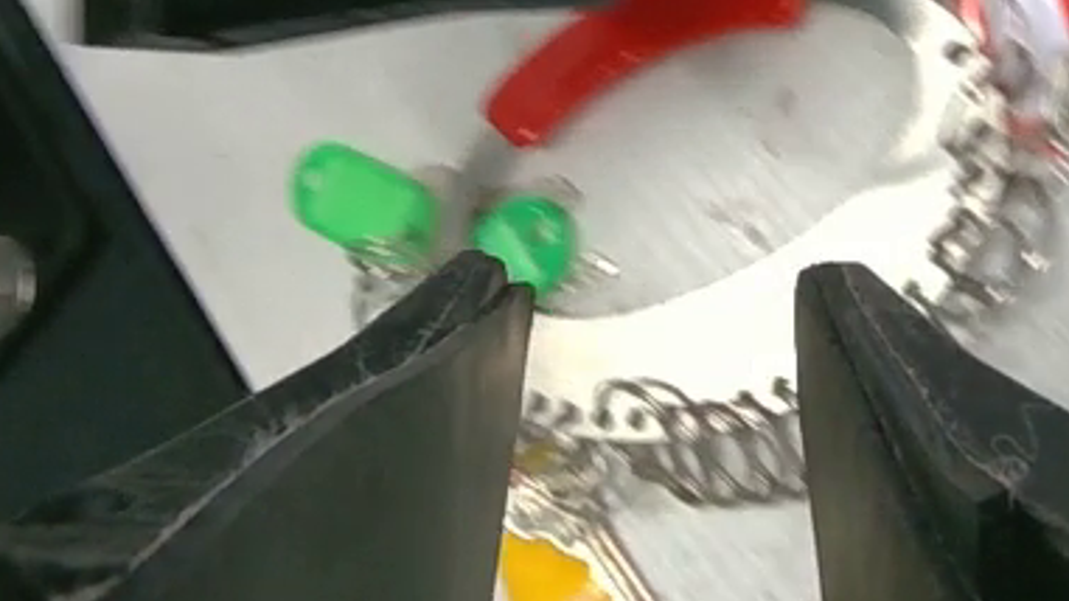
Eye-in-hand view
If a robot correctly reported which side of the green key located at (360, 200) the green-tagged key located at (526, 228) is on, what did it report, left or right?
right
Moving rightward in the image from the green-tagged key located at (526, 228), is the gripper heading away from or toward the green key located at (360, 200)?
away from
